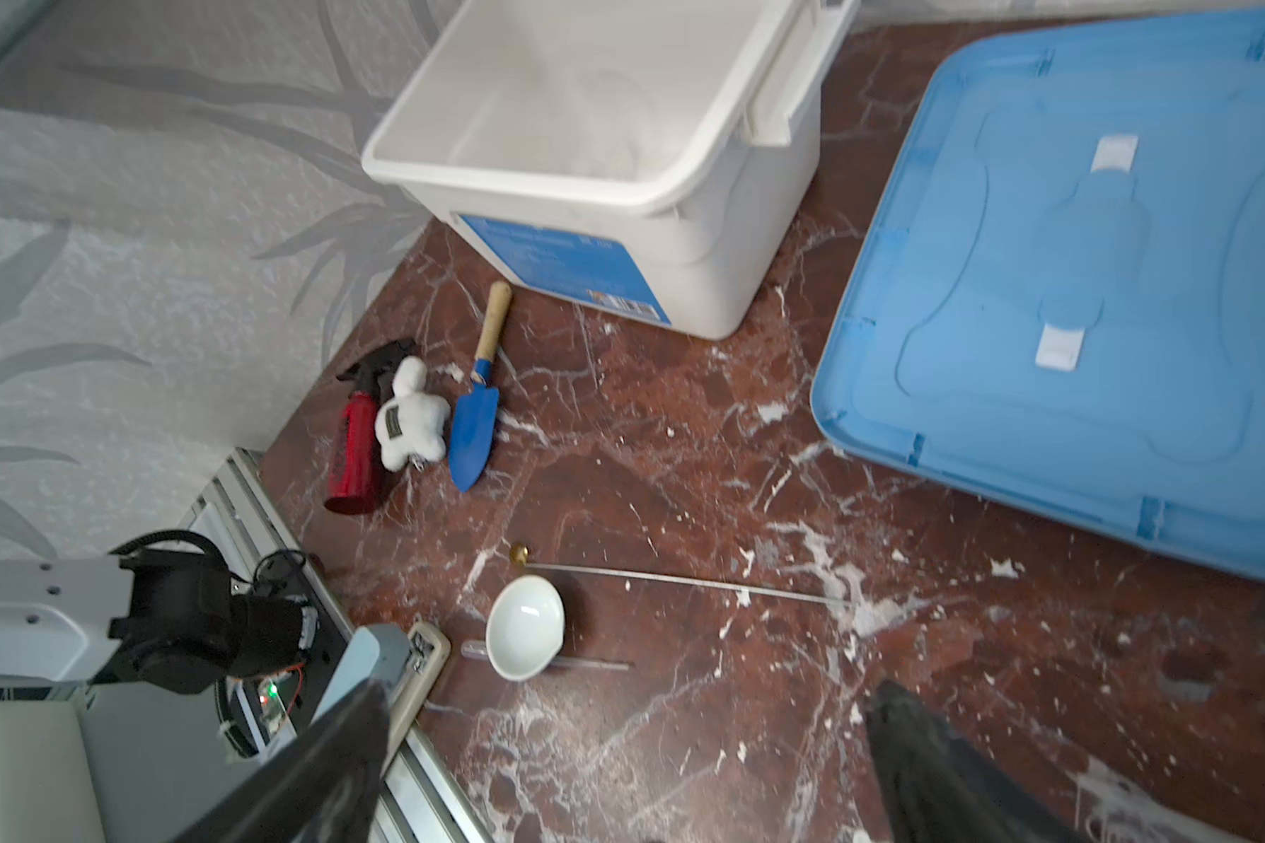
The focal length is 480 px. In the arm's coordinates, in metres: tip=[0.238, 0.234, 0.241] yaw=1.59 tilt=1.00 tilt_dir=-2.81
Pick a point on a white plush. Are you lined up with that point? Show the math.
White plush: at (419, 414)
Where the gripper would land if lowered straight down: (783, 689)
Gap right in the image: about -0.299 m
Gap up in the image: about 0.222 m
Image right, in the arm's axes = (cos(yaw), sin(yaw)) = (cos(1.59), sin(1.59)) = (-0.019, 1.000)
Image up, in the arm's axes = (-sin(yaw), cos(yaw)) = (-1.000, -0.019)
Move = gap right * image right + gap up * image up = -0.299 * (-0.019, 1.000) + 0.222 * (-1.000, -0.019) = (-0.216, -0.303) m
Goal = tip + move = (0.238, 0.234) + (-0.216, -0.303) = (0.022, -0.069) m
Length of the move = sqrt((-0.216)^2 + (-0.303)^2) = 0.372 m
Lined up (within 0.02 m)? 0.372 >= 0.02, so no
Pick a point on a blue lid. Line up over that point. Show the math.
Blue lid: at (1070, 358)
Where the gripper would land if lowered straight down: (783, 689)
Gap right in the image: about 0.188 m
Gap up in the image: about 0.161 m
Image right, in the arm's axes = (cos(yaw), sin(yaw)) = (cos(1.59), sin(1.59)) = (-0.019, 1.000)
Image up, in the arm's axes = (-sin(yaw), cos(yaw)) = (-1.000, -0.019)
Move = gap right * image right + gap up * image up = 0.188 * (-0.019, 1.000) + 0.161 * (-1.000, -0.019) = (-0.165, 0.185) m
Goal = tip + move = (0.238, 0.234) + (-0.165, 0.185) = (0.073, 0.419) m
Length of the move = sqrt((-0.165)^2 + 0.185^2) = 0.248 m
Lined up already (within 0.02 m)? 0.248 >= 0.02, so no
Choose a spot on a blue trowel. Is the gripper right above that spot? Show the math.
Blue trowel: at (476, 408)
Where the gripper would land if lowered straight down: (783, 689)
Gap right in the image: about -0.253 m
Gap up in the image: about 0.229 m
Image right, in the arm's axes = (cos(yaw), sin(yaw)) = (cos(1.59), sin(1.59)) = (-0.019, 1.000)
Image up, in the arm's axes = (-sin(yaw), cos(yaw)) = (-1.000, -0.019)
Move = gap right * image right + gap up * image up = -0.253 * (-0.019, 1.000) + 0.229 * (-1.000, -0.019) = (-0.224, -0.257) m
Goal = tip + move = (0.238, 0.234) + (-0.224, -0.257) = (0.014, -0.023) m
Length of the move = sqrt((-0.224)^2 + (-0.257)^2) = 0.341 m
Lined up (within 0.02 m)? 0.341 >= 0.02, so no
